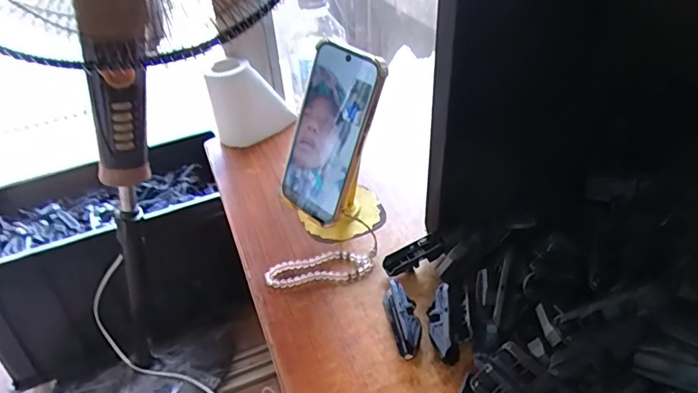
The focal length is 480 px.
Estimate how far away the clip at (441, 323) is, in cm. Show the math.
Edges: (439, 284), (452, 365)
True size across the line of sight: about 6.9 cm
Size in the image = sqrt((452 - 439)^2 + (365 - 284)^2) = 82 px
Depth = focal length * true size / size in the image = 480 * 6.9 / 82 = 40.4 cm
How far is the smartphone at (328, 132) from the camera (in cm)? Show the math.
Edges: (357, 48), (306, 214)
True size across the line of sight: about 16.5 cm
Size in the image = sqrt((357 - 306)^2 + (214 - 48)^2) = 174 px
Depth = focal length * true size / size in the image = 480 * 16.5 / 174 = 45.5 cm
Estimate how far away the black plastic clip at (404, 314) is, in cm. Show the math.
Edges: (390, 278), (415, 355)
True size across the line of sight: about 6.9 cm
Size in the image = sqrt((415 - 390)^2 + (355 - 278)^2) = 81 px
Depth = focal length * true size / size in the image = 480 * 6.9 / 81 = 40.9 cm
